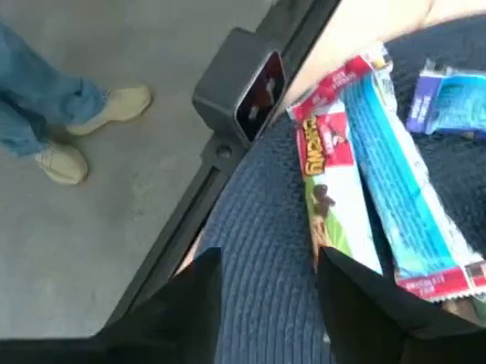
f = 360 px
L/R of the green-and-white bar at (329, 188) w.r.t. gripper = Right.
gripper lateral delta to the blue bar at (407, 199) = 74 mm to the right.
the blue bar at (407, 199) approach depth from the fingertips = 68 mm.
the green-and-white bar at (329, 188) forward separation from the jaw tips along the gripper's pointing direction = 73 mm.
